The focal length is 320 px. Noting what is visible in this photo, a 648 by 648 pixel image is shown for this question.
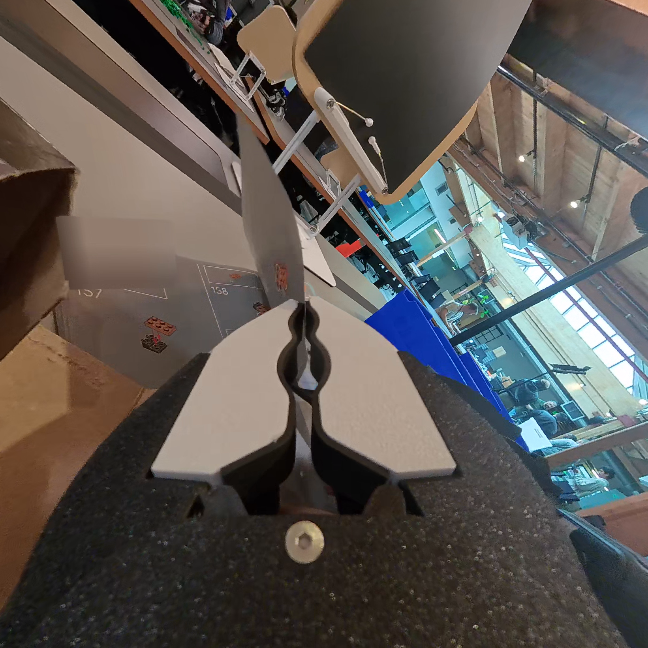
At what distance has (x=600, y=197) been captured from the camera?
15.201ft

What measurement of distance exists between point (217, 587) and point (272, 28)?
1.87 meters

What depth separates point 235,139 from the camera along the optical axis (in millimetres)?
1955

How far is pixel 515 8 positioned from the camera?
53.0cm

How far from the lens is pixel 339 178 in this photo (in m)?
2.14

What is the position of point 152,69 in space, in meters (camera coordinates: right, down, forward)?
(-0.836, -1.233, 1.496)

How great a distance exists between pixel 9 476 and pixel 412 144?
635 mm

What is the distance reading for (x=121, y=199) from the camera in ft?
0.73

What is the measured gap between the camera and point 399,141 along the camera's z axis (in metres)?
0.54

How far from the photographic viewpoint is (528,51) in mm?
2604

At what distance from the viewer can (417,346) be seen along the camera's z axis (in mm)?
547

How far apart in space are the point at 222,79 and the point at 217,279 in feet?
5.46

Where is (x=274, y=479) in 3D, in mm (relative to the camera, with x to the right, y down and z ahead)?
(-12, 36, 74)

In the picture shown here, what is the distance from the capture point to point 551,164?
5.00m

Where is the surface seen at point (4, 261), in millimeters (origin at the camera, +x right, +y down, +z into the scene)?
(-120, -24, 113)

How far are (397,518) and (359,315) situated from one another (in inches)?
22.59

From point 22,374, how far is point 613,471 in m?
7.24

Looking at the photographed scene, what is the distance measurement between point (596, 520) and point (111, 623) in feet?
4.37
